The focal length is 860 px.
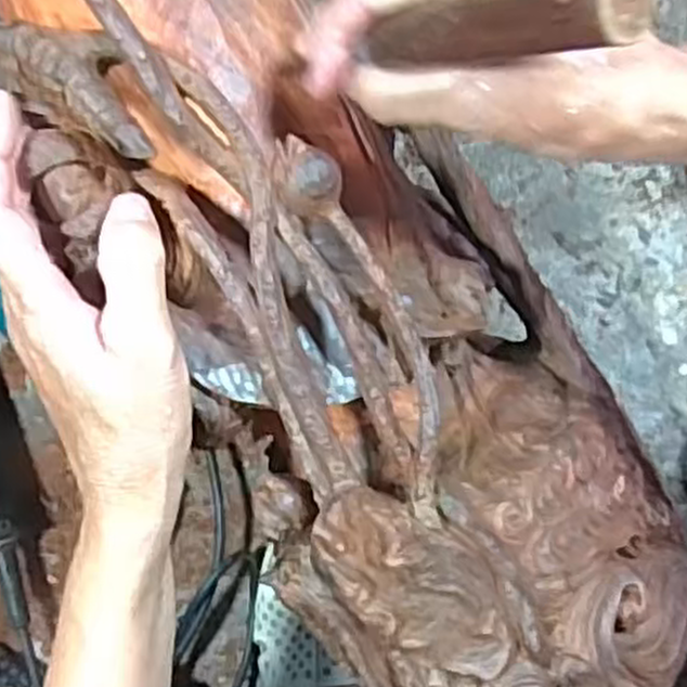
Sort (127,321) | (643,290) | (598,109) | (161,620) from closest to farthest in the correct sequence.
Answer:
(598,109)
(127,321)
(161,620)
(643,290)

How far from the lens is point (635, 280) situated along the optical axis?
22.47 inches

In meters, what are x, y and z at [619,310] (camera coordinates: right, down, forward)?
(0.187, -0.022, 0.572)

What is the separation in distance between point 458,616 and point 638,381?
27.1 cm

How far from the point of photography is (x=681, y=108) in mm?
282

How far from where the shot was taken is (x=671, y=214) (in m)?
0.567

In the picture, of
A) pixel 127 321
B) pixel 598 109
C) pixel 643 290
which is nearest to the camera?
pixel 598 109

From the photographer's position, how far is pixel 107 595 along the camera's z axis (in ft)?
1.136

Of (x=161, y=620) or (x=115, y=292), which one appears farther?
(x=161, y=620)

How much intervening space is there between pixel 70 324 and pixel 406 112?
0.477 feet

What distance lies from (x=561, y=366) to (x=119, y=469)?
222 millimetres

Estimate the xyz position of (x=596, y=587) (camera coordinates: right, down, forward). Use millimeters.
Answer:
(114, 110, 373)

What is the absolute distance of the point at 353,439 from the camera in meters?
0.402

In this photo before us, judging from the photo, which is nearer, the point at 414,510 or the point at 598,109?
the point at 598,109

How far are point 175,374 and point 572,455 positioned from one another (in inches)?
7.00

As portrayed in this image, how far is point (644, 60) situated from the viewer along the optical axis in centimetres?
29.0

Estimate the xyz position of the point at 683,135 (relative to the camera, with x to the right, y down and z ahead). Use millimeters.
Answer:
(113, -68, 283)

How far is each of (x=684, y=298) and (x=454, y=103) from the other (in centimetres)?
32.2

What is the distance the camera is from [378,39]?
12.20 inches

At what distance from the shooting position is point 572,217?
57.8 cm

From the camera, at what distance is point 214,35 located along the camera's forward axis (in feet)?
1.196

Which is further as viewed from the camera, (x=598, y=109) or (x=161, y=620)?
(x=161, y=620)

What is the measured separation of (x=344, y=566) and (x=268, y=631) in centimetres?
24.9
